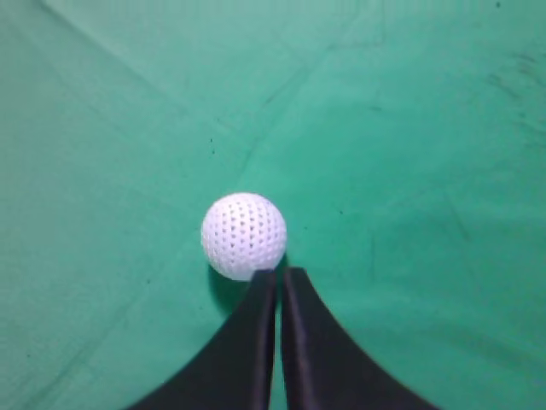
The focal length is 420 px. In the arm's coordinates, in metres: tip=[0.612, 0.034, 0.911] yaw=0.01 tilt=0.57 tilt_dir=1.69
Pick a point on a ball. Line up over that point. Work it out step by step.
Ball: pixel (243, 228)
Where the gripper would land: (290, 291)
Error right in the picture: about -0.019 m
Error up in the picture: about 0.027 m
Picture right, in the arm's axes = (cos(yaw), sin(yaw)) = (cos(0.01), sin(0.01)) = (1.000, 0.010)
Picture up, in the arm's axes = (-sin(yaw), cos(yaw)) = (-0.010, 1.000)
Move = error right * picture right + error up * picture up = -0.019 * (1.000, 0.010) + 0.027 * (-0.010, 1.000) = (-0.019, 0.027) m
New position = tip + move = (0.612, 0.034) + (-0.019, 0.027) = (0.593, 0.061) m
Length of the move = sqrt((-0.019)^2 + 0.027^2) = 0.033 m
Lined up already (within 0.02 m)? 0.033 >= 0.02, so no
